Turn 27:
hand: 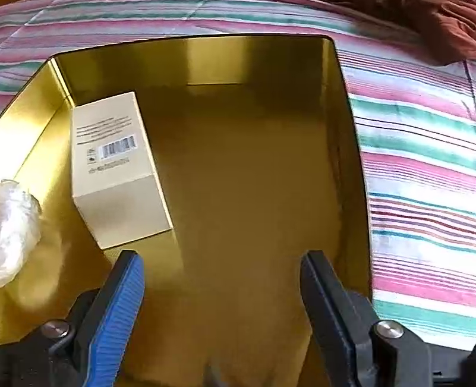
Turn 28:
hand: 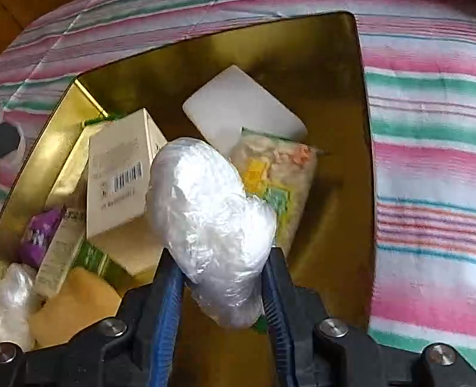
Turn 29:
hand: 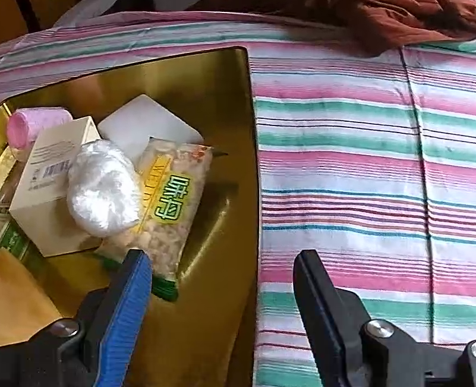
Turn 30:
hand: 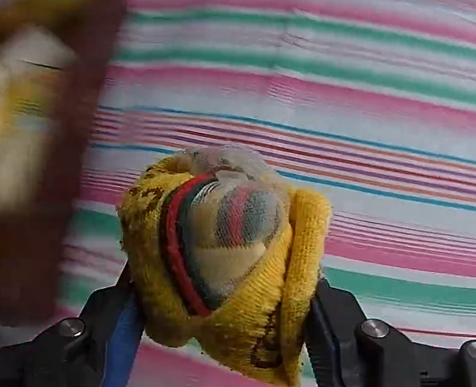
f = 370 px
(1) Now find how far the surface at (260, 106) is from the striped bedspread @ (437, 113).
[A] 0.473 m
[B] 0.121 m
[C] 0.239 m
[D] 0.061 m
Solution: B
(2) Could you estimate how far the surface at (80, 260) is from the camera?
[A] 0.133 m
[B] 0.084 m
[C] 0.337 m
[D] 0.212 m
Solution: D
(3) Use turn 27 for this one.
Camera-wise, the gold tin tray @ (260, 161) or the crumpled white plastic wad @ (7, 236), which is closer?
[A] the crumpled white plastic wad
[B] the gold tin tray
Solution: A
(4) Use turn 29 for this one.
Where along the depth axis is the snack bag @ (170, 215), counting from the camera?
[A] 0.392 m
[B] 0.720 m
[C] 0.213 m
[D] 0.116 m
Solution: C
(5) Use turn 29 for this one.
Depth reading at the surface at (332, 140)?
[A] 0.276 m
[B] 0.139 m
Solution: A
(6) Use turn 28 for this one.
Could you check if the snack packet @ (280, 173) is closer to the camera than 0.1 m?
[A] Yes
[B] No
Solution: B
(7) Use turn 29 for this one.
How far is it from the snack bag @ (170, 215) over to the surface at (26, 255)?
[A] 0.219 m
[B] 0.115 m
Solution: B
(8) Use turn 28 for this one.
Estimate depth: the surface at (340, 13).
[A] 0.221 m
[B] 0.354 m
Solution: A
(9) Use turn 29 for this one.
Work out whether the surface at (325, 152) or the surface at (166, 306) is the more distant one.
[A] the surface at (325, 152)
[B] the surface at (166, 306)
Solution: A
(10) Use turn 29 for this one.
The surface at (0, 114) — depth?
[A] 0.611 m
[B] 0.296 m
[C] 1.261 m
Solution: B
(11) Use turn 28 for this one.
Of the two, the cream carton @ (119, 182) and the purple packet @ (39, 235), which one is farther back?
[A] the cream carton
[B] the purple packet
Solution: B
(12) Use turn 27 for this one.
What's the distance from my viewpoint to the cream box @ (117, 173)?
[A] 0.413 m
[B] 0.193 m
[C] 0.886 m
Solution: B
